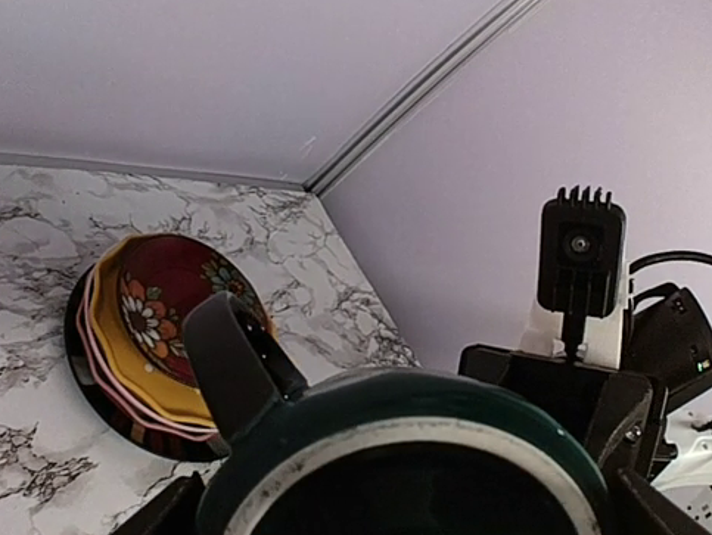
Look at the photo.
What's the depth to the spot at (243, 61)? Round it. Answer: Approx. 0.56 m
Seen from the camera, which is farther off, the spot at (246, 291) or the spot at (557, 363)? Answer: The spot at (246, 291)
What's the range from the camera to the spot at (702, 238)? Round it. Answer: Approx. 0.60 m
Measure the spot at (675, 352) to the spot at (684, 167), straight line. Round it. Answer: Approx. 0.51 m
